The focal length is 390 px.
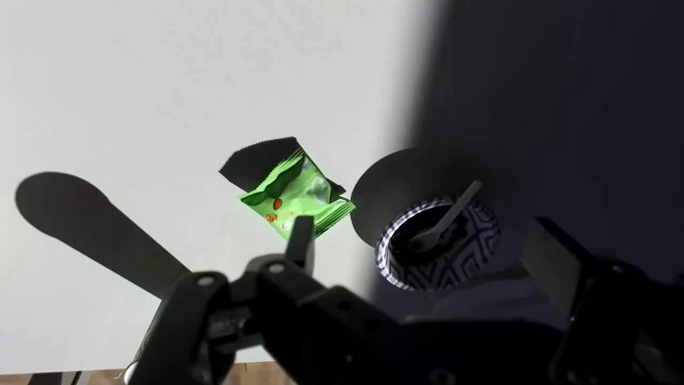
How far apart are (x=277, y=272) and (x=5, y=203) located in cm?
43.0

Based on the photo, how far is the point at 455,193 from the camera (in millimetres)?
467

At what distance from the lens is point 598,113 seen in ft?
1.416

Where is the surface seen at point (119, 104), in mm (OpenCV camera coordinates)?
(-205, -81, 358)

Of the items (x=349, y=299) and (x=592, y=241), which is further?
(x=592, y=241)

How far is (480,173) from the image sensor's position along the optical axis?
456 mm

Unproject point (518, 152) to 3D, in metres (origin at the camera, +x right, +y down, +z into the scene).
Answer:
(0.198, -0.047, 0.446)

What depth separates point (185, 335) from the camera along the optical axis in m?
0.088

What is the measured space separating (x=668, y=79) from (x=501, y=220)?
228mm

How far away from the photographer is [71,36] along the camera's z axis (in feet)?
1.054

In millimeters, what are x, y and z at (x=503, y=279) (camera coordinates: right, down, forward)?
(229, 124, 565)

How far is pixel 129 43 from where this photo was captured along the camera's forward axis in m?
0.330

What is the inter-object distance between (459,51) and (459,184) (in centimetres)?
15.5

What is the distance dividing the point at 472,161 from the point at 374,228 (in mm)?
139

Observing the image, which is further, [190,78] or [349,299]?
[190,78]

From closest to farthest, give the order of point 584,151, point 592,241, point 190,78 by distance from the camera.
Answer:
1. point 190,78
2. point 584,151
3. point 592,241

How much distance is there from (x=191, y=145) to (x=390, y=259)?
10.25 inches

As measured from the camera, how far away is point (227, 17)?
330 millimetres

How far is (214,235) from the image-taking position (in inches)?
17.91

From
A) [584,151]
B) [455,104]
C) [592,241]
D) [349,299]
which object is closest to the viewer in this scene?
[349,299]

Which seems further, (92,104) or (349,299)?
(92,104)

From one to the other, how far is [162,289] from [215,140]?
224mm

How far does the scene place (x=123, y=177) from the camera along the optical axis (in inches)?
15.71
